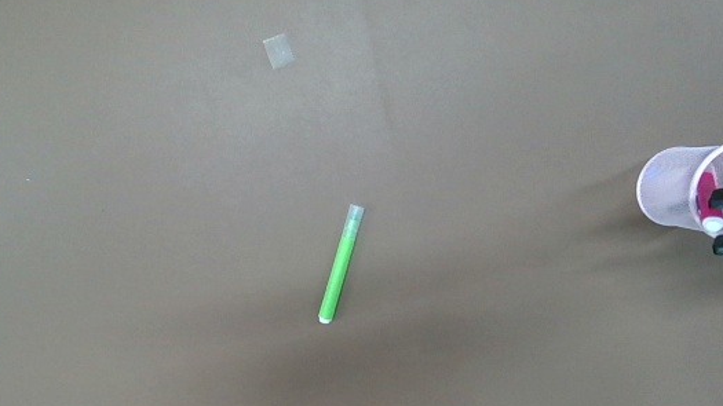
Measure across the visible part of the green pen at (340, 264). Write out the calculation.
Actual size ≈ 13.0 cm
Opposite edges: (323, 323), (357, 207)
Apparent size = sqrt((357 - 323)^2 + (323 - 207)^2) = 121 px
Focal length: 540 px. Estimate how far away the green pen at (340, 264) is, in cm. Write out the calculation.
Distance = focal length * actual size / apparent size = 540 * 13.0 / 121 = 58.0 cm
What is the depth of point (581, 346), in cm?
57.9
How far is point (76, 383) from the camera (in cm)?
60.9
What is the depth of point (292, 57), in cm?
54.2
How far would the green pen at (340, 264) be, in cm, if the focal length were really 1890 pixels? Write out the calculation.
Distance = focal length * actual size / apparent size = 1890 * 13.0 / 121 = 203.1 cm
